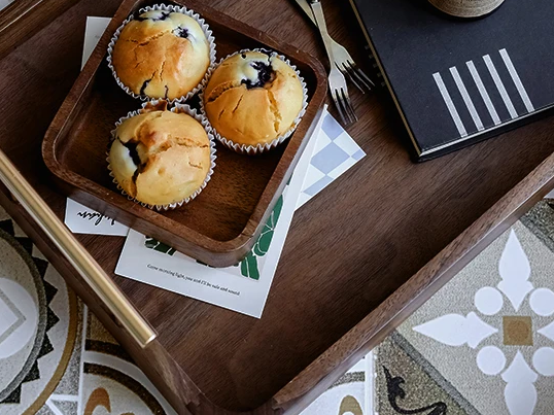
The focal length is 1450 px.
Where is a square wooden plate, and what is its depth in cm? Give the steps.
Location: (232, 174)
Endpoints: (59, 108), (285, 180)
Span in pixels = sqrt((285 - 59)^2 + (180 - 108)^2) = 237 px
Real span: about 14.9 cm
Distance from the camera = focal length * real span / span in pixels = 1450 * 14.9 / 237 = 91.2 cm
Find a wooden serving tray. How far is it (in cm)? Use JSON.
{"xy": [383, 195], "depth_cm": 93.9}
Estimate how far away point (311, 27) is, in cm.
97.6
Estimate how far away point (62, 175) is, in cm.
88.2
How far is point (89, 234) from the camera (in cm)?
91.4
